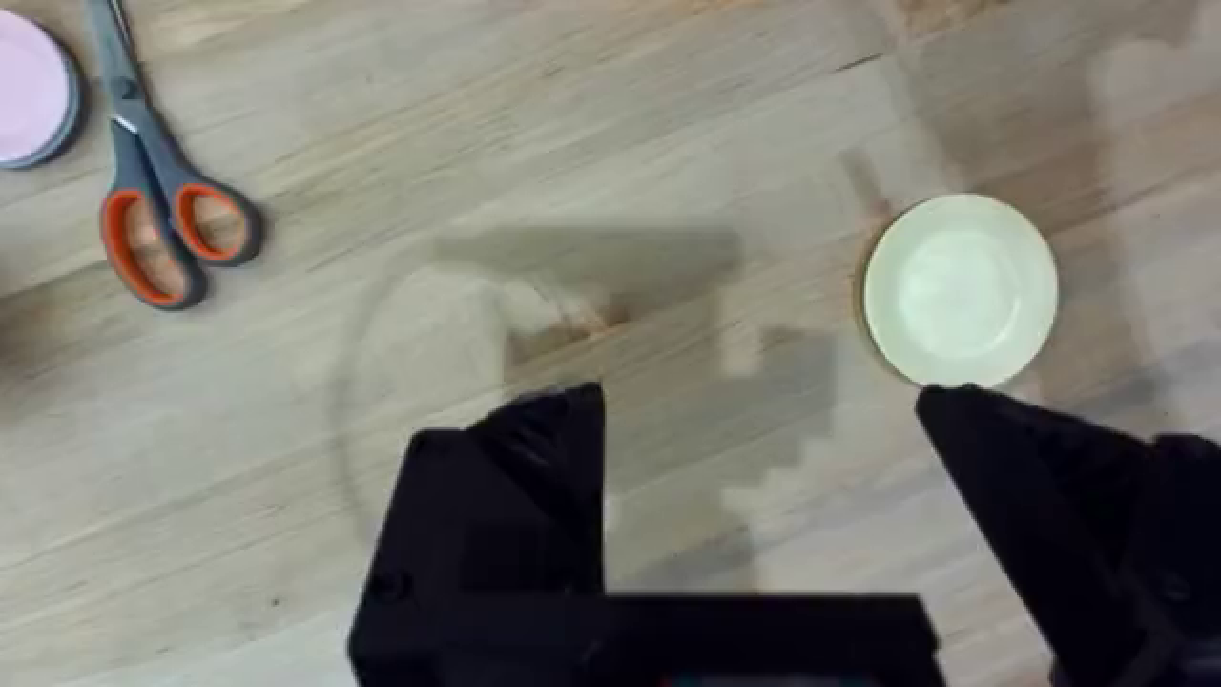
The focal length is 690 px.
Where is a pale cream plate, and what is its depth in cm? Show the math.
Position in the image: (960, 289)
Edge pixels: (859, 290), (1057, 290)
Span in the image = 1057 - 859 = 198 px
Actual span ≈ 11.8 cm
Distance = focal length × actual span / span in the image = 690 × 11.8 / 198 = 41.1 cm
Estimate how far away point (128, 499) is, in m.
0.39
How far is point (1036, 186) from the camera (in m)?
0.41
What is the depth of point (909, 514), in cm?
41.6
